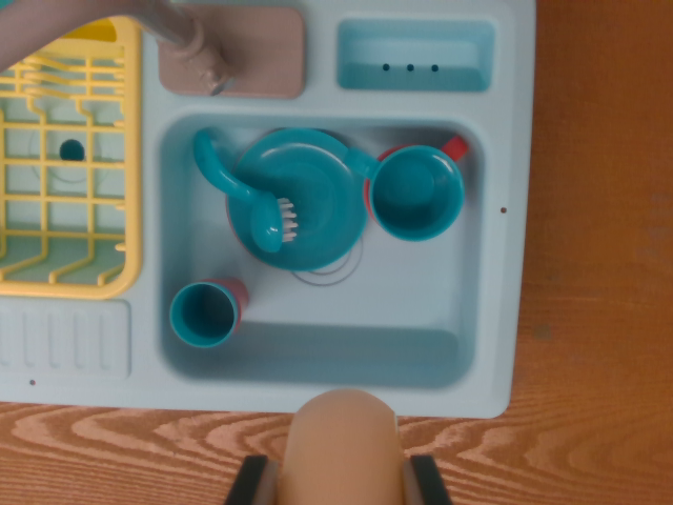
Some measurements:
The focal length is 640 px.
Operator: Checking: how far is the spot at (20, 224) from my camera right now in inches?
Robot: 18.2
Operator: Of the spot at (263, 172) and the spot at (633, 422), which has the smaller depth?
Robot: spot at (263, 172)
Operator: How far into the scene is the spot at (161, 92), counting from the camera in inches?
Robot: 15.2
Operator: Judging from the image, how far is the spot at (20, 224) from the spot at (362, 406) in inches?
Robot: 15.0
